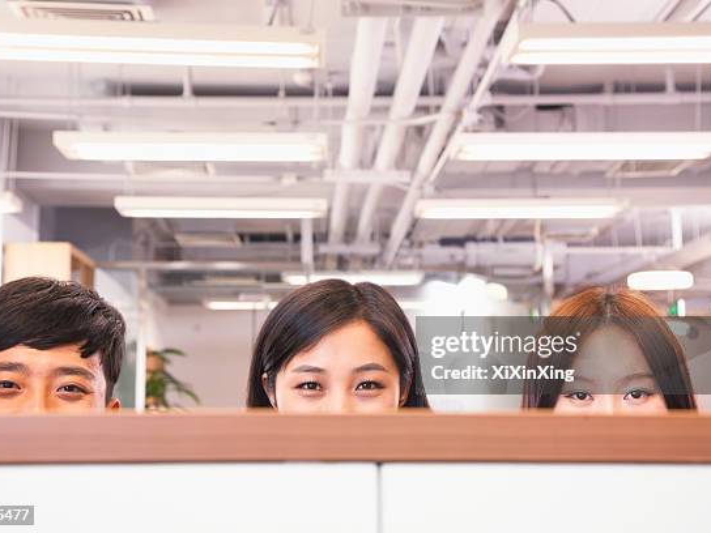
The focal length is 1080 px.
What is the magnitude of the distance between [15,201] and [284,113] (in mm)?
1567

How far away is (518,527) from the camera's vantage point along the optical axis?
892 mm

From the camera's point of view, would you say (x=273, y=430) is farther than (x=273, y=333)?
No

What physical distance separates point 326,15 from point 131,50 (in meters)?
2.08

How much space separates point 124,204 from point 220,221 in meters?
2.91

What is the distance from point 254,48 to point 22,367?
6.87ft

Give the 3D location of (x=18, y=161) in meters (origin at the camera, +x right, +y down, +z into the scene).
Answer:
(-2.30, -0.72, 7.38)

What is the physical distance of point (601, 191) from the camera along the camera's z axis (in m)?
7.67

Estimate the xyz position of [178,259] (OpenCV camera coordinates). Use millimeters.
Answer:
(-1576, -64, 9608)

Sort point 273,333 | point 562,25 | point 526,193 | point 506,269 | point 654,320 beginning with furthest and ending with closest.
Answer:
point 506,269
point 526,193
point 562,25
point 273,333
point 654,320

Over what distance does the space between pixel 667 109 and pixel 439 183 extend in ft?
5.48

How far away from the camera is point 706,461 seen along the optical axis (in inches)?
35.2

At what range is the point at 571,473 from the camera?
2.93ft

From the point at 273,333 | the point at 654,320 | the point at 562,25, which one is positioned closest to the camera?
the point at 654,320

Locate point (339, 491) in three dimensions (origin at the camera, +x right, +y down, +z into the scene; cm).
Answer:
(-1, 19, 89)

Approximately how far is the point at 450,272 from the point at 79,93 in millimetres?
4967

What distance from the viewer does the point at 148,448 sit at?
34.6 inches

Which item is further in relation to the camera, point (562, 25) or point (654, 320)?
point (562, 25)

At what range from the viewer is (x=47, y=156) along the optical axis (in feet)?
24.3

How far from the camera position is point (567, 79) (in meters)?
6.57

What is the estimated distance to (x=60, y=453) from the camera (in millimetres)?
876

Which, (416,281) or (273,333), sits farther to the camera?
(416,281)

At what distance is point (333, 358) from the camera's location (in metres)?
1.55
